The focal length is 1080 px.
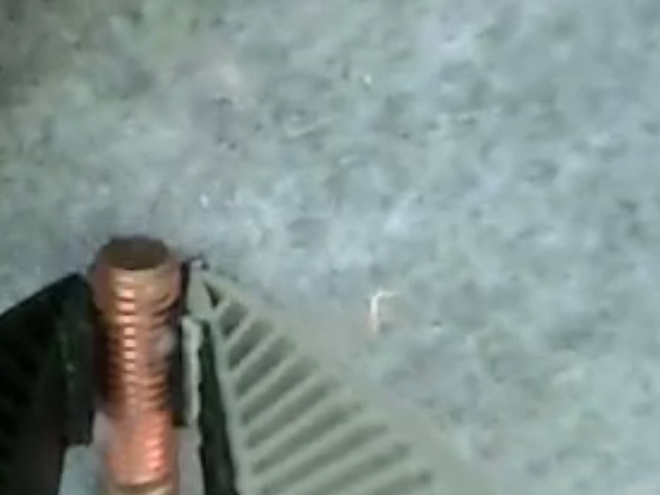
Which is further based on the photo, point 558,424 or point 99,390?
point 558,424

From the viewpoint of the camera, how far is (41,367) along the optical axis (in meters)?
0.105

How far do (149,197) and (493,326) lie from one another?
43 millimetres

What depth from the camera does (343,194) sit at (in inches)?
4.45

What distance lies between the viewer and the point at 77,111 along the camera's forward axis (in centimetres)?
10.2

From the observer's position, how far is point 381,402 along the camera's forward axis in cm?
10.3

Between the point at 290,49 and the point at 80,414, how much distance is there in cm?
4.5

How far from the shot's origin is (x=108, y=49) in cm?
9.9

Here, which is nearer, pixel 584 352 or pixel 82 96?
pixel 82 96

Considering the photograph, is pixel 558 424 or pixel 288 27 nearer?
pixel 288 27

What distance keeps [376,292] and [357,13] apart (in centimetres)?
3.4

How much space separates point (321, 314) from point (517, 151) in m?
0.028

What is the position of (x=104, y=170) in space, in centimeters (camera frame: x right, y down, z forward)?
(-2.3, -0.8, 10.7)

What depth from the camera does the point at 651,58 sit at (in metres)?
0.109

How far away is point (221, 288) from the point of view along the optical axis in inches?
4.50

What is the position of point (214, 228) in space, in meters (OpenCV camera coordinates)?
(-0.012, -0.002, 0.113)

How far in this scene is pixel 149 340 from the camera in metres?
0.111

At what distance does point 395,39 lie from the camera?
103 millimetres

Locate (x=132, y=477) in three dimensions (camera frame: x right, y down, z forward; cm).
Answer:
(-2.2, 2.5, 12.0)

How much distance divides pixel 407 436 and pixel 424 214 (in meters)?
0.026
